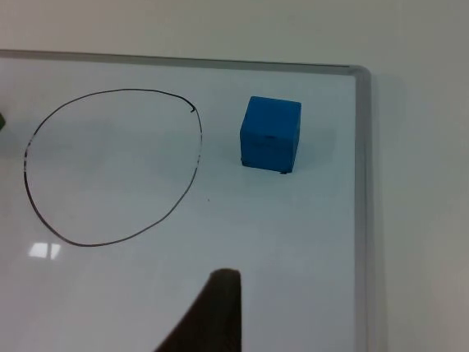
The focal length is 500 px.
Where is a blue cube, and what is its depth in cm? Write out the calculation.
Location: (268, 134)
Endpoints: (264, 169), (274, 99)
Apparent span = √((274 − 264)² + (169 − 99)²) = 71 px
Physical span ≈ 6.7 cm
Depth = focal length × physical span ÷ apparent span = 500 × 6.7 ÷ 71 = 47.2 cm
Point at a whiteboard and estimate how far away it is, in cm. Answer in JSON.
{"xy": [112, 159], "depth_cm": 49.9}
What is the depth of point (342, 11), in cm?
67.3
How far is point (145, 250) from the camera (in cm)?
42.8
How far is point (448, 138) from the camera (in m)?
0.511
